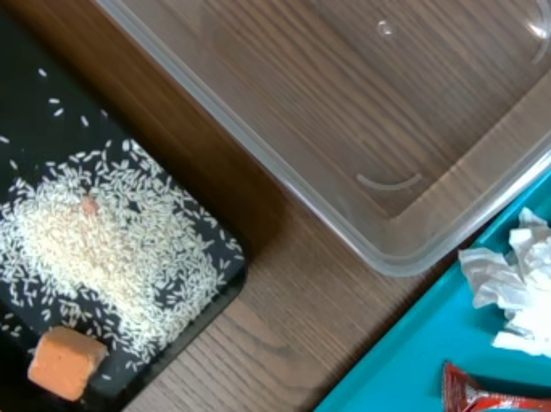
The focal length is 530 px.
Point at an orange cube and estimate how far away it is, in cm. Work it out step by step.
Pixel: (70, 353)
Endpoints: (51, 390), (79, 334)
Size in the image = √((79 − 51)² + (390 − 334)²) = 63 px
True size ≈ 3.8 cm
Depth = focal length × true size / size in the image = 530 × 3.8 / 63 = 32.0 cm
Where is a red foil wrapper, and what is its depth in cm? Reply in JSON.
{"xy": [468, 399], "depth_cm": 30.6}
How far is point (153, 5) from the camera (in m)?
0.314
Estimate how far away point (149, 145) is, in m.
0.329
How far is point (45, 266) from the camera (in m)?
0.343
